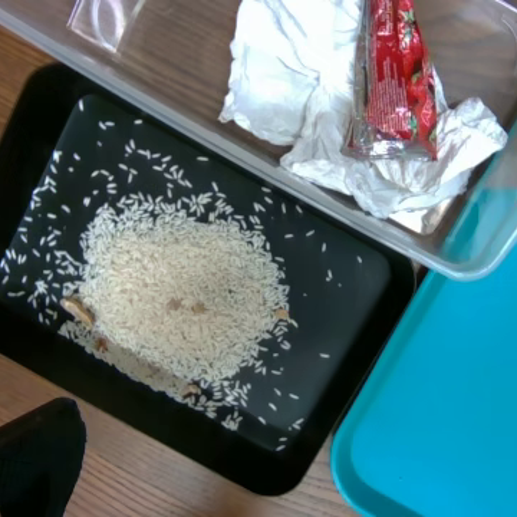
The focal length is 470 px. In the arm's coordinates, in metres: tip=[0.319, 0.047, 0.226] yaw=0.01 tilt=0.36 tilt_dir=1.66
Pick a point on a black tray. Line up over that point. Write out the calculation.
Black tray: at (247, 461)
Spot straight below the gripper: (318, 277)
Offset right in the picture ≈ -0.049 m
Offset up in the picture ≈ -0.132 m
Picture right, in the arm's axes = (cos(yaw), sin(yaw)) = (cos(0.01), sin(0.01)) = (1.000, 0.010)
Picture up, in the arm's axes = (-sin(yaw), cos(yaw)) = (-0.010, 1.000)
Move = offset right · picture right + offset up · picture up = -0.049 · (1.000, 0.010) + (-0.132) · (-0.010, 1.000) = (-0.048, -0.132) m
Goal = tip + move = (0.319, 0.047) + (-0.048, -0.132) = (0.271, -0.085) m
Length of the move = √((-0.048)² + (-0.132)²) = 0.140 m
Lined up before moving (within 0.02 m)? 0.140 ≥ 0.02, so no
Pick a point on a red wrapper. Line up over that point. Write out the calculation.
Red wrapper: at (391, 131)
Spot straight below the gripper: (318, 277)
Offset right in the picture ≈ 0.040 m
Offset up in the picture ≈ 0.090 m
Picture right, in the arm's axes = (cos(yaw), sin(yaw)) = (cos(0.01), sin(0.01)) = (1.000, 0.010)
Picture up, in the arm's axes = (-sin(yaw), cos(yaw)) = (-0.010, 1.000)
Move = offset right · picture right + offset up · picture up = 0.040 · (1.000, 0.010) + 0.090 · (-0.010, 1.000) = (0.039, 0.090) m
Goal = tip + move = (0.319, 0.047) + (0.039, 0.090) = (0.358, 0.137) m
Length of the move = √(0.039² + 0.090²) = 0.098 m
Lined up before moving (within 0.02 m)? 0.098 ≥ 0.02, so no
